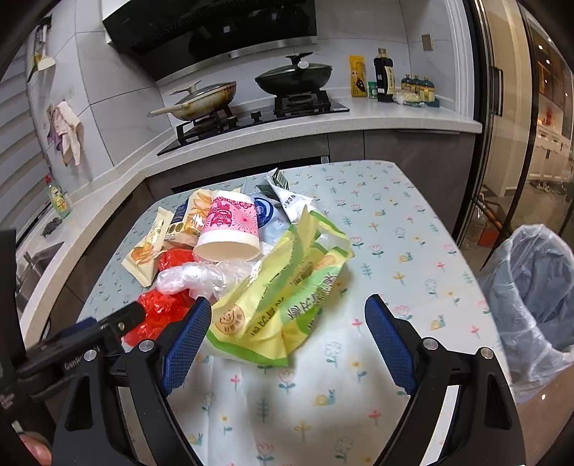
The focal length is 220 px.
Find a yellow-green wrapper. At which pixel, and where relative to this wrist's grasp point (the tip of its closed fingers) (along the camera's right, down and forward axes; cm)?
[283,305], offset (-0.5, 1.1, 3.1)

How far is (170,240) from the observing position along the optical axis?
30.4cm

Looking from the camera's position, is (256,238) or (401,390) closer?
(401,390)

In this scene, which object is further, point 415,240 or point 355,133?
point 355,133

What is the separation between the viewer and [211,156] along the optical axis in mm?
680

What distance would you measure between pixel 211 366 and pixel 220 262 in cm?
12.1

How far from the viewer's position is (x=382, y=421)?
0.13 meters

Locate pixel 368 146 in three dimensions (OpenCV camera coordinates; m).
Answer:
(0.265, -0.314, 0.661)

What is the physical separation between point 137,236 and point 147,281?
0.702ft

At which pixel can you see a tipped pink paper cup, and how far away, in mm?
[229,229], 252 mm

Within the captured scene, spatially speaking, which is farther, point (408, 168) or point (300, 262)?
point (408, 168)

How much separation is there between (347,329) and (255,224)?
0.17 metres

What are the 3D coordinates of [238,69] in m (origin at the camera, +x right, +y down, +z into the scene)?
(-0.268, -0.914, 0.899)

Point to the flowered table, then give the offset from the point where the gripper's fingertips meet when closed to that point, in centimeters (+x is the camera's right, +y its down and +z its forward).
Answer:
[394, 229], offset (15.5, -5.3, 17.2)

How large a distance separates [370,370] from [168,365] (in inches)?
7.04

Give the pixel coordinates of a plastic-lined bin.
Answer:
(538,286)

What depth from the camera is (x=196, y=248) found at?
0.25 meters

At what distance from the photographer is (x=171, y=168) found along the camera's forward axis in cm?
69.6

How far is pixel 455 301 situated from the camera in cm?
19.5

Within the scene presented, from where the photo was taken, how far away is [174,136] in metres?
1.04

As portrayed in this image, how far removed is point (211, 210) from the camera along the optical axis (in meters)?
0.27
